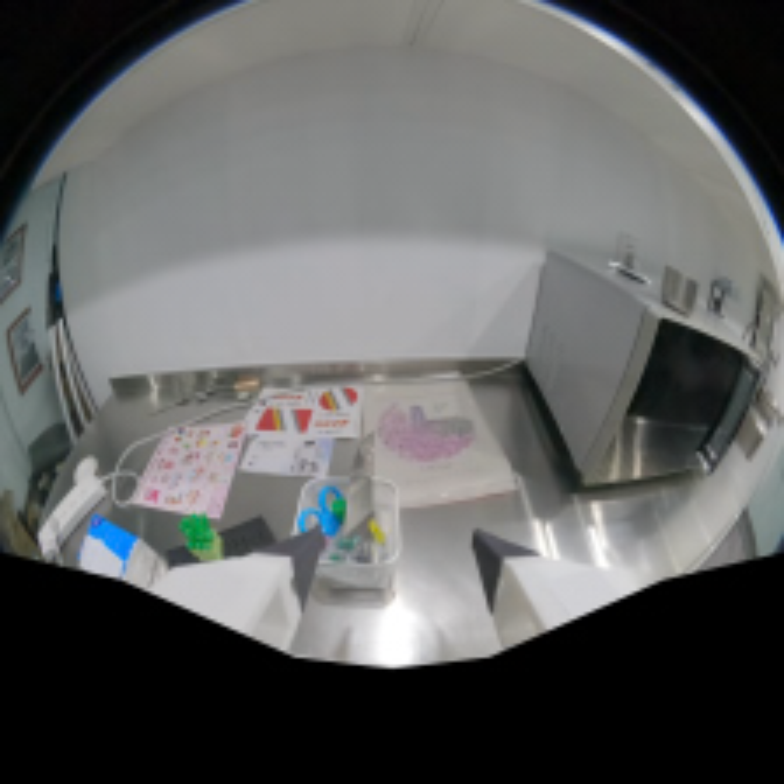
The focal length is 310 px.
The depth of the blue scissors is 280 millimetres.
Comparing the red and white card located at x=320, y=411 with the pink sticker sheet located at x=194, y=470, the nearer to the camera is the pink sticker sheet.
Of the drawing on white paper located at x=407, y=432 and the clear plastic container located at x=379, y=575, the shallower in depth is the clear plastic container.
